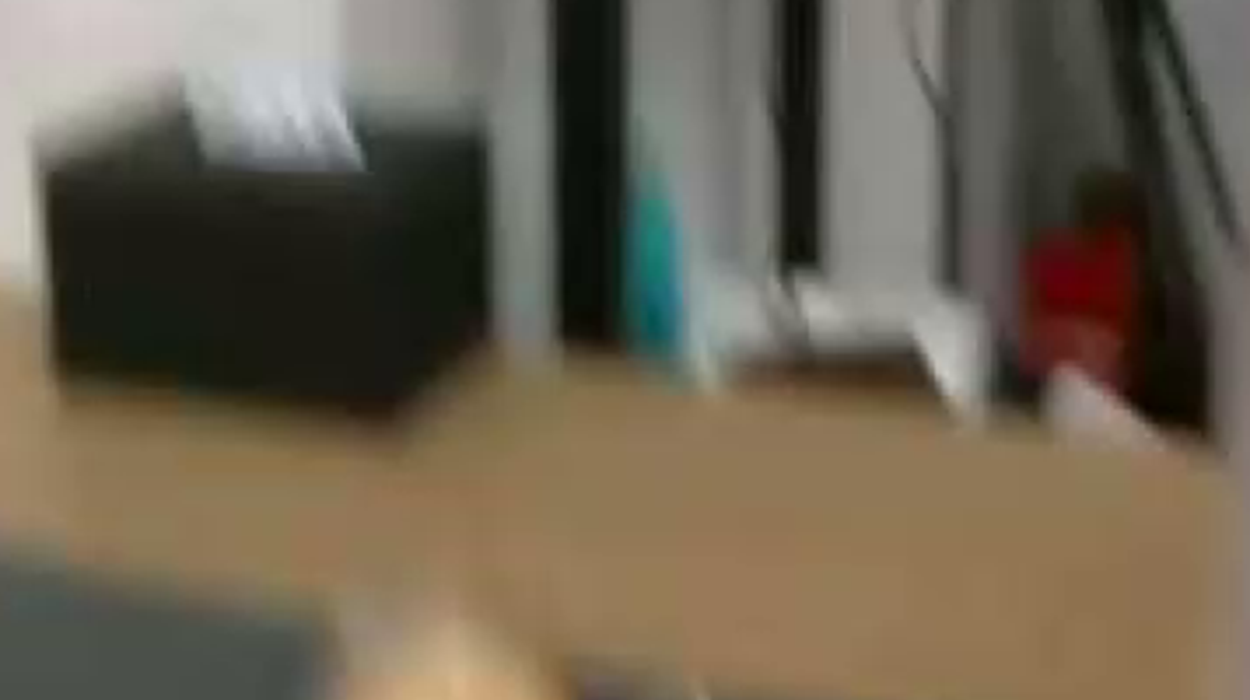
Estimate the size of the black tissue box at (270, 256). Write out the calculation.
Real size ≈ 22.3 cm
Endpoints: (47, 236), (489, 276)
Size in the image = √((489 - 47)² + (276 - 236)²) = 444 px
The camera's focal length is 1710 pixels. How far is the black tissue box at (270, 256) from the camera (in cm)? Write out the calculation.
Distance = focal length · real size / size in the image = 1710 · 22.3 / 444 = 85.9 cm
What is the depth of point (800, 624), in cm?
65.2
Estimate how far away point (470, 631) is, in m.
0.517
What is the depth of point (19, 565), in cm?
71.1
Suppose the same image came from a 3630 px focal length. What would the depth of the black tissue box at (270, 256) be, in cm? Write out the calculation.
Distance = focal length · real size / size in the image = 3630 · 22.3 / 444 = 182.3 cm
